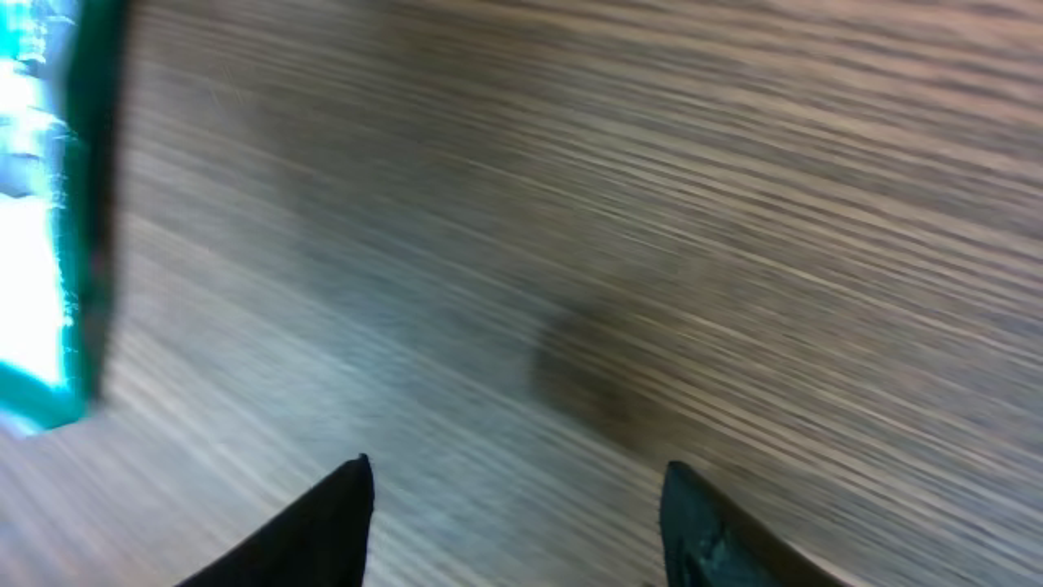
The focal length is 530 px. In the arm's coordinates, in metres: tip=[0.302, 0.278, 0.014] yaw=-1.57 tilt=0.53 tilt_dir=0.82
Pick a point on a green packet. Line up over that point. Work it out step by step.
Green packet: at (59, 35)
Where the gripper would land: (561, 439)
Offset right in the image ≈ -0.153 m
Offset up in the image ≈ 0.106 m
Image right, in the arm's axes = (cos(yaw), sin(yaw)) = (cos(-1.57), sin(-1.57)) = (0.001, -1.000)
Image up, in the arm's axes = (-sin(yaw), cos(yaw)) = (1.000, 0.001)
Move = offset right × image right + offset up × image up = -0.153 × (0.001, -1.000) + 0.106 × (1.000, 0.001) = (0.106, 0.153) m
Goal = tip + move = (0.302, 0.278) + (0.106, 0.153) = (0.408, 0.431) m
Length of the move = √(0.106² + 0.153²) = 0.186 m
Lined up before the move (within 0.02 m)? 0.186 ≥ 0.02, so no
